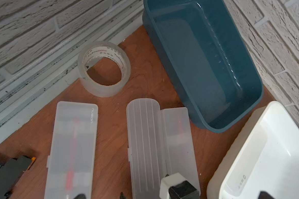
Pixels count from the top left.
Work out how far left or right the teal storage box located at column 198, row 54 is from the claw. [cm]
7.1 cm to the right
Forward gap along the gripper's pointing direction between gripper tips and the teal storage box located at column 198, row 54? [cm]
about 44.1 cm
